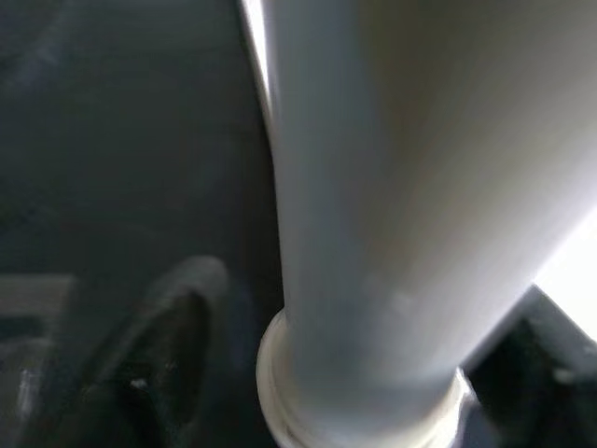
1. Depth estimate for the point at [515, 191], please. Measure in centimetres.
7 centimeters
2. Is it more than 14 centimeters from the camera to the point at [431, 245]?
No
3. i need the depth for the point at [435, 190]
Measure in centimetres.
7 centimeters
